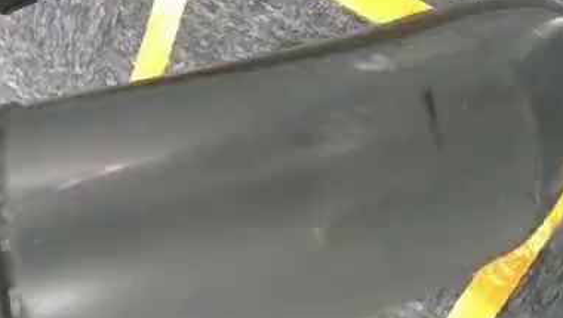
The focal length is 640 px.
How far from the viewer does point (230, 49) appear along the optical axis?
0.74 meters

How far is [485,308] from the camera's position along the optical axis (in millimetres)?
677

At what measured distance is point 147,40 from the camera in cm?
79.4

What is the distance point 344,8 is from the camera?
0.65 m

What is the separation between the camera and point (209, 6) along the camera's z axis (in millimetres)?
734

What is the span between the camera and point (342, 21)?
65.8 centimetres

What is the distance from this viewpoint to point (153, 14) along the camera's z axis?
2.550 feet
